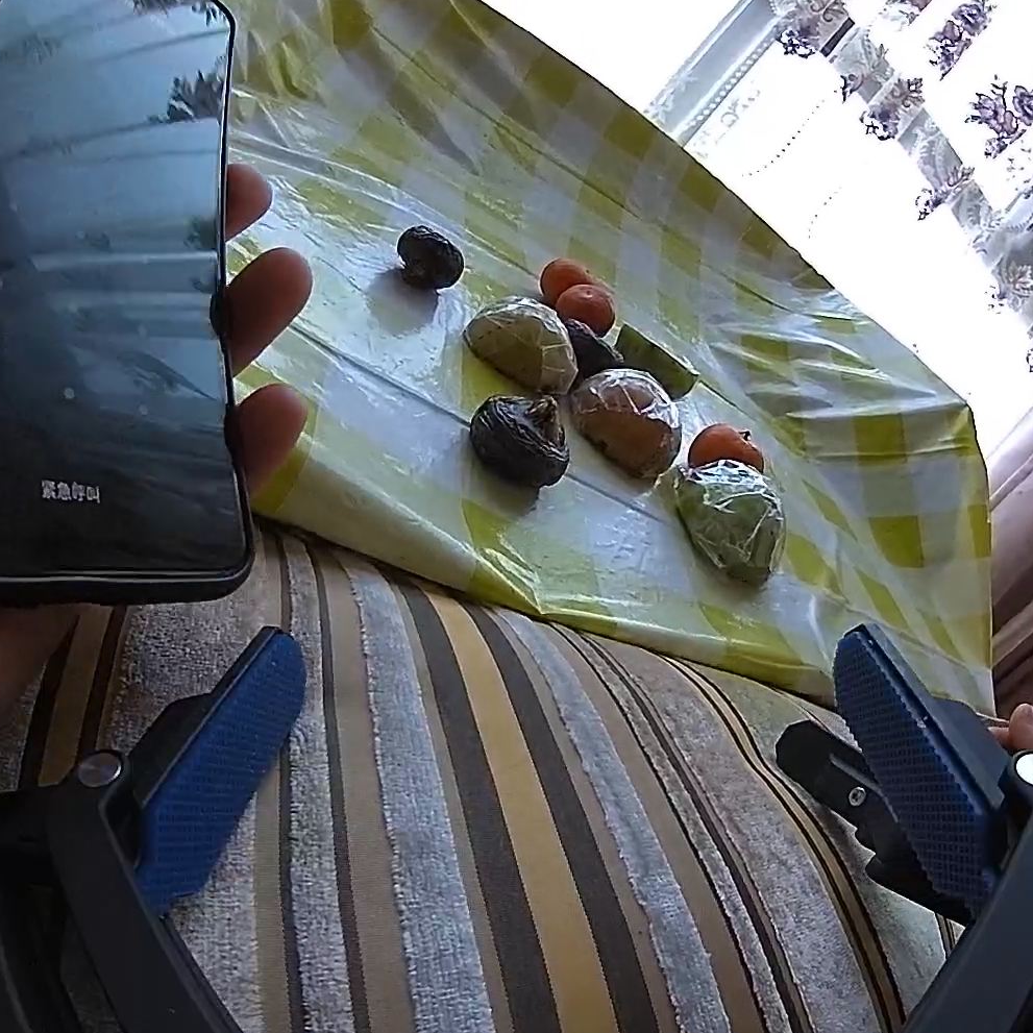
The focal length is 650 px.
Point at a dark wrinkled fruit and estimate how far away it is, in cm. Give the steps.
Location: (517, 435)
Edge pixels: (470, 442), (565, 442)
Size in pixels = 565 - 470 = 95 px
Actual size ≈ 3.5 cm
Distance = focal length × actual size / size in pixels = 650 × 3.5 / 95 = 23.9 cm
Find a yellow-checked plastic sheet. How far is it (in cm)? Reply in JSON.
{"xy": [390, 100], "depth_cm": 51.7}
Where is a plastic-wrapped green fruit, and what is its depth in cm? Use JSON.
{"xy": [732, 514], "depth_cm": 29.6}
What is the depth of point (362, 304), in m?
0.266
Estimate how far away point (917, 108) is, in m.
0.750
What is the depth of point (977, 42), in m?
0.676
